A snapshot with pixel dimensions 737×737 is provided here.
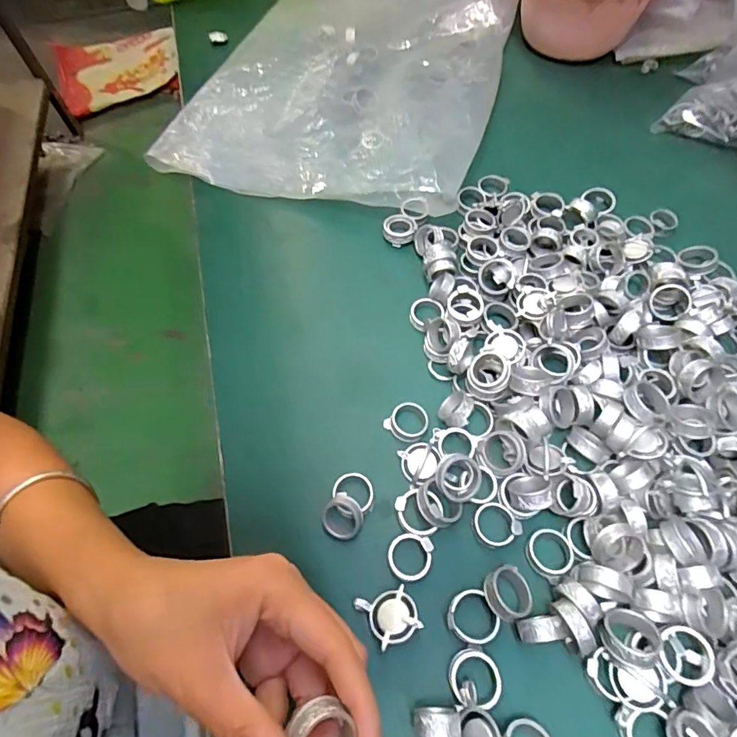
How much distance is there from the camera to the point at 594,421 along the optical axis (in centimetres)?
31.7

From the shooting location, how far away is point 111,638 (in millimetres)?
202

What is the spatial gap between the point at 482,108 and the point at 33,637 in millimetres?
478

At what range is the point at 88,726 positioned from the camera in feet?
0.728

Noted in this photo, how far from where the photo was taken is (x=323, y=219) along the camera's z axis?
0.409 meters

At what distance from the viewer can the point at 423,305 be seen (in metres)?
0.370

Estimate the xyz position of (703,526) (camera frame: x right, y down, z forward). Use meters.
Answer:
(0.186, 0.086, 0.286)

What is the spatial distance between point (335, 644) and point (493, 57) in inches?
20.72

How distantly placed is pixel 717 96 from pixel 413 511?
464 millimetres

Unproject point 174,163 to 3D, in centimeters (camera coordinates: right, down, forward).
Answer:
(-18.5, -19.6, 43.6)

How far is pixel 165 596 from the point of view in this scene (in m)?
0.207

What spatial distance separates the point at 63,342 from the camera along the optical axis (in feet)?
4.377

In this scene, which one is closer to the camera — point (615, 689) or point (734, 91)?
point (615, 689)

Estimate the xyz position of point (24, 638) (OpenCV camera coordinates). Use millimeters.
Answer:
(-142, 110, 203)

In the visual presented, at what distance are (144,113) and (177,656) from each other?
1.825m

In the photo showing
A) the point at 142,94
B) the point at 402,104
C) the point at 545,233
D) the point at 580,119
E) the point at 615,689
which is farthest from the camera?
the point at 142,94

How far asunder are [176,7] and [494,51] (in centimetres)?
40.3

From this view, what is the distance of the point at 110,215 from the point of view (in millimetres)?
1375

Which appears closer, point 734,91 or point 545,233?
point 545,233

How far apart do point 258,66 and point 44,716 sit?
1.779 ft

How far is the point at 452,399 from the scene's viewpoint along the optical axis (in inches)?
13.08

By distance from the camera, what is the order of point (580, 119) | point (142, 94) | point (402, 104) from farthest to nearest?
point (142, 94) > point (580, 119) > point (402, 104)
